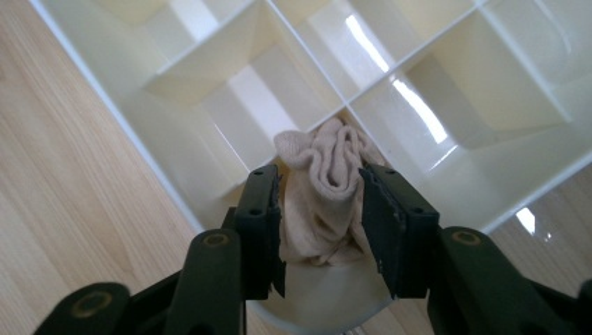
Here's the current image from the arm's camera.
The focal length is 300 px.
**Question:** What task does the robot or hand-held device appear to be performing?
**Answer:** It appears to be picking up or placing a soft fabric item in a compartment of a divided tray.

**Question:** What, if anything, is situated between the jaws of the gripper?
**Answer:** A crumpled beige piece of knitted fabric is between the jaws.

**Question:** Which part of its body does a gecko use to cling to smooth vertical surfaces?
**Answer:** A gecko clings to smooth vertical surfaces with its specialised toe pads.

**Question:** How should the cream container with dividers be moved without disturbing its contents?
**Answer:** It should be kept level and supported from both sides.

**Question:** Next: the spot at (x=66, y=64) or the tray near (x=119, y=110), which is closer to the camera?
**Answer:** The tray near (x=119, y=110)

